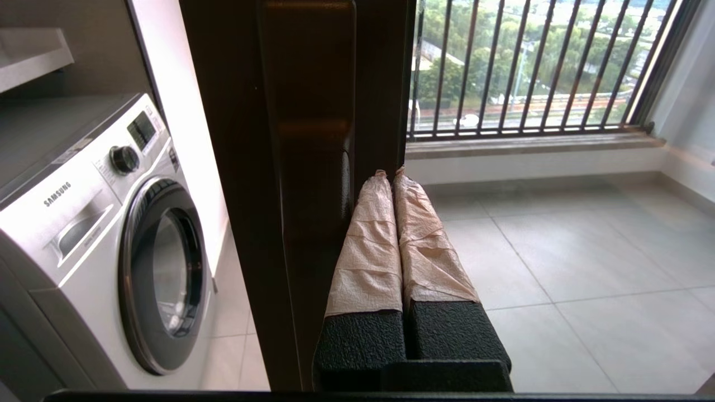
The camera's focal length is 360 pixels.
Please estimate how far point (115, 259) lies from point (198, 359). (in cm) 53.6 cm.
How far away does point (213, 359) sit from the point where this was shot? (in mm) 1260 mm.
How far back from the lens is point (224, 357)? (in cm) 127.3 cm.
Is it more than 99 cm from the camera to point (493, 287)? Yes.
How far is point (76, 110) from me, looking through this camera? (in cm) 79.0 cm.
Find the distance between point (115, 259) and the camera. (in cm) 67.3 cm.
